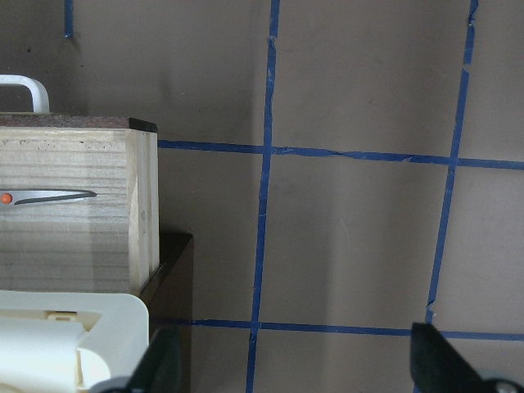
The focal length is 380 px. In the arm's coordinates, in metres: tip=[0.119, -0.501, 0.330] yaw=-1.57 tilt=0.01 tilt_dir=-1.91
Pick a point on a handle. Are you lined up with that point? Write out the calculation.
Handle: pixel (38, 93)
Going straight down, the gripper lands at: (270, 211)
Offset right in the image ≈ -0.220 m
Offset up in the image ≈ 0.135 m
Image right, in the arm's axes = (cos(yaw), sin(yaw)) = (cos(-1.57), sin(-1.57)) = (0.001, -1.000)
Image up, in the arm's axes = (-sin(yaw), cos(yaw)) = (1.000, 0.001)
Move = offset right * image right + offset up * image up = -0.220 * (0.001, -1.000) + 0.135 * (1.000, 0.001) = (0.135, 0.220) m
New position = tip + move = (0.119, -0.501) + (0.135, 0.220) = (0.254, -0.281) m
Length of the move = sqrt(0.135^2 + 0.220^2) = 0.258 m
Lined up (within 0.02 m)? 0.258 >= 0.02, so no
